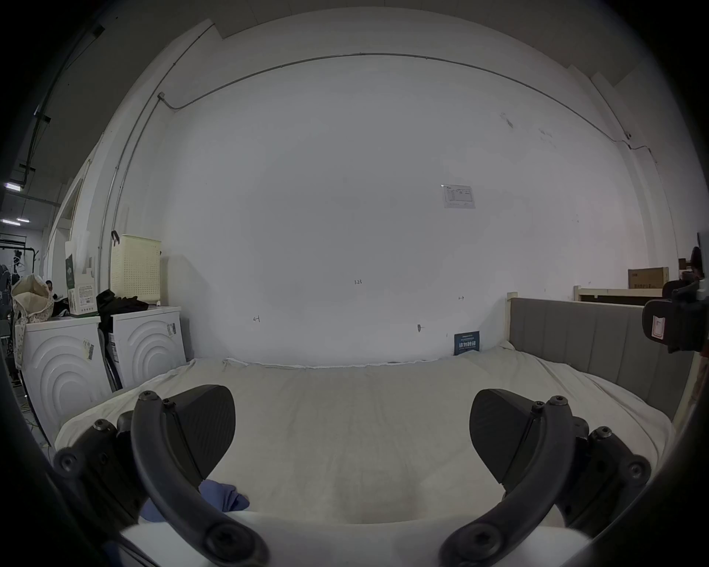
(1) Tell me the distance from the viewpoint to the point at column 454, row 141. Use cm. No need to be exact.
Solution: Its depth is about 116 centimeters.
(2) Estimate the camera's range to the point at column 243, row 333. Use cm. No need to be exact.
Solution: Depth: 122 centimeters.
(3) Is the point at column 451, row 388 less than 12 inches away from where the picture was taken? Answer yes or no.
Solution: no
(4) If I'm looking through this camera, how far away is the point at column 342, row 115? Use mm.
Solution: The depth is 1201 millimeters.
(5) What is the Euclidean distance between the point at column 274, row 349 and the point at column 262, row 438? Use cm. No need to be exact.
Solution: Best guess: 77 centimeters.
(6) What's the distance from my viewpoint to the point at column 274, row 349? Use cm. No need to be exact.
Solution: Estimated at 120 centimeters.
